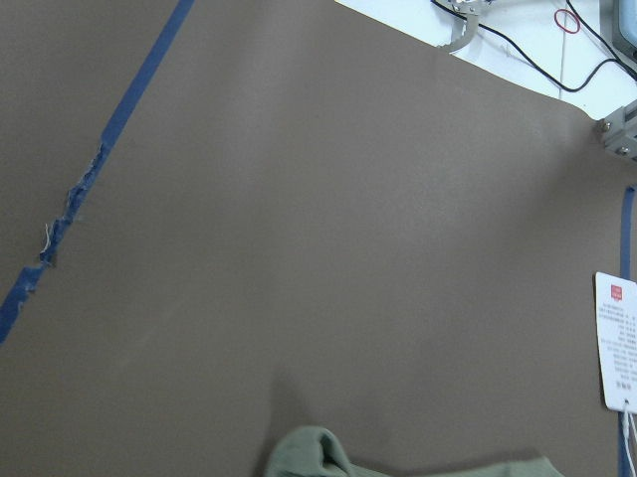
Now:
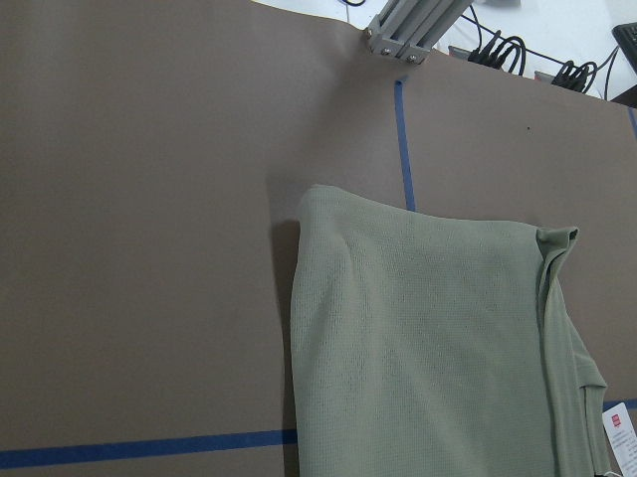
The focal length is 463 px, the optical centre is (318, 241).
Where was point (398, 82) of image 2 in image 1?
[630, 189]
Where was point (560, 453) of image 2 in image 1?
out of view
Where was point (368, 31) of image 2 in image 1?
[605, 123]
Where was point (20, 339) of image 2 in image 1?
[156, 393]
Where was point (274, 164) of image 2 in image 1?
[470, 255]
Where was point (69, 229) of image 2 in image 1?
[237, 278]
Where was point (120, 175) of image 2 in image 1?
[303, 231]
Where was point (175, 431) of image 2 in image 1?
out of view
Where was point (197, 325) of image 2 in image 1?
[345, 432]
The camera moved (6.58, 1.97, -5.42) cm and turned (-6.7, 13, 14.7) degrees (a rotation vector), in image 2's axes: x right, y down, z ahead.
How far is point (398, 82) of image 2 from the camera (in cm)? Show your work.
Same point in image 1: (630, 189)
Lens distortion: small
With the camera's turn undone = (630, 189) rotated by (6.7, -13, -14.7) degrees = (476, 83)
Shift in x = 476 - 398 = 78 px
Pixels from centre = 476 - 318 = 158 px
Depth = (focal length * move right - pixels from centre * move ahead) / shift = (463 * 6.58 - 158 * (-5.42)) / 78 = (3046.54 - (-856.36)) / 78 = 3902.9 / 78 = 50.0 cm
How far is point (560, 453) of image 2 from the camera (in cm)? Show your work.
Same point in image 1: out of view, so can't triangulate
Depth by eye: about 42.3 cm
